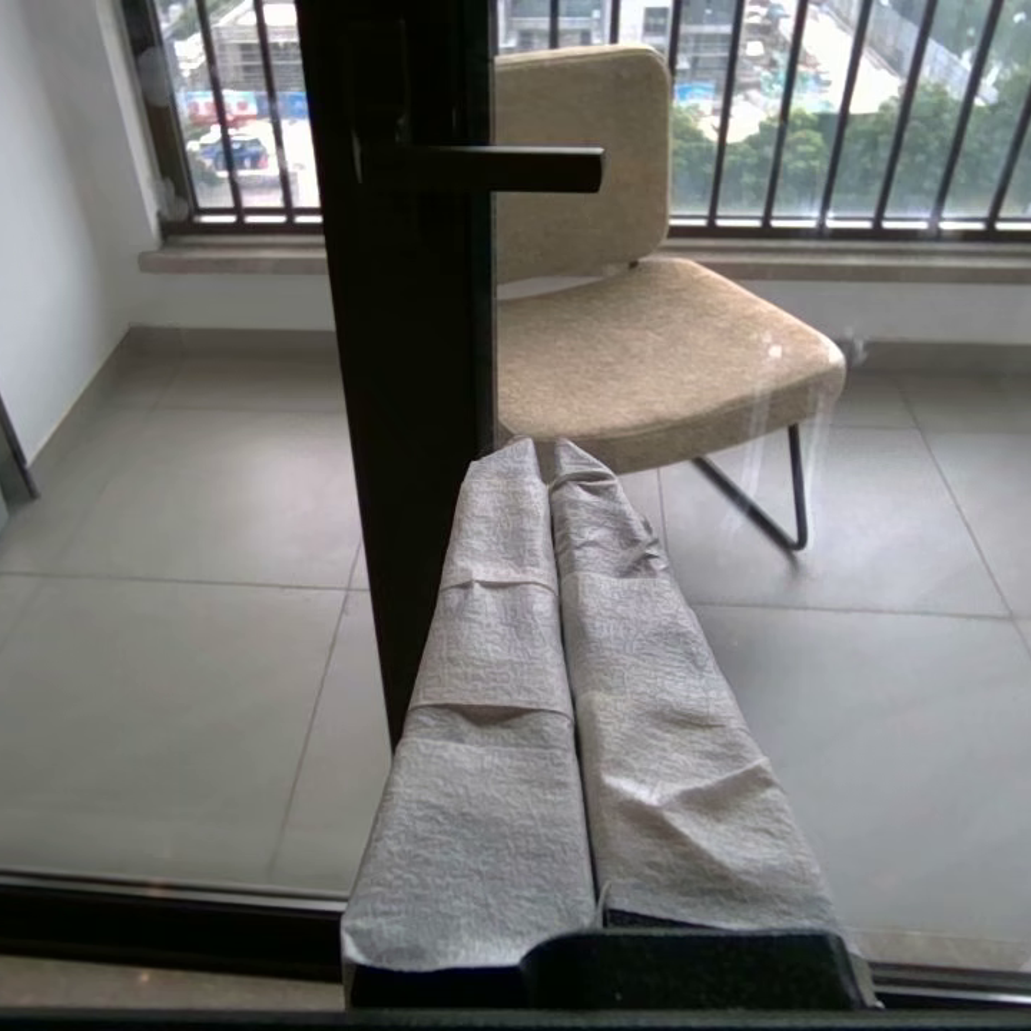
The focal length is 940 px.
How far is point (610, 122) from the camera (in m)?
1.65
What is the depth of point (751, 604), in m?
1.62
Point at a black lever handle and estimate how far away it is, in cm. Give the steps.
Pixel: (434, 169)
Endpoints: (360, 167), (603, 170)
Span in the image = √((603 - 360)² + (170 - 167)²) = 243 px
Actual span ≈ 11.7 cm
Distance from the camera = focal length × actual span / span in the image = 940 × 11.7 / 243 = 45.3 cm
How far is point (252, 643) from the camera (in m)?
1.60
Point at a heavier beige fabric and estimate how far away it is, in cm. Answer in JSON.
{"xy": [580, 95], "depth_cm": 160.6}
